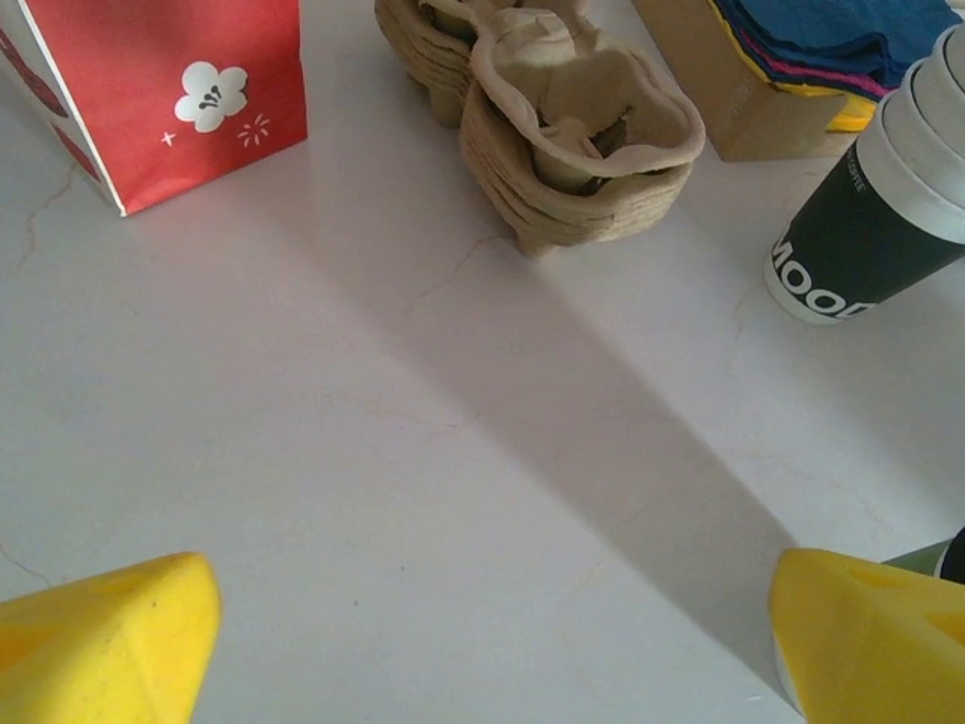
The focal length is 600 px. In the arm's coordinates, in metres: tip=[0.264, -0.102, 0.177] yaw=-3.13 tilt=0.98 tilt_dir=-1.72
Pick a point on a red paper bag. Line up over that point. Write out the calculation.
Red paper bag: pixel (166, 94)
Where the gripper would land: (402, 650)
Error right in the image ≈ -0.121 m
Error up in the image ≈ 0.211 m
Image right, in the arm's axes = (cos(yaw), sin(yaw)) = (cos(-3.13), sin(-3.13)) = (-1.000, -0.012)
Image up, in the arm's axes = (-sin(yaw), cos(yaw)) = (0.012, -1.000)
Move = error right × image right + error up × image up = -0.121 × (-1.000, -0.012) + 0.211 × (0.012, -1.000) = (0.124, -0.210) m
Target = tip + move = (0.264, -0.102) + (0.124, -0.210) = (0.388, -0.312) m
Distance to move = √(0.124² + (-0.210)²) = 0.244 m
Lined up to begin with (within 0.02 m)? 0.244 ≥ 0.02, so no
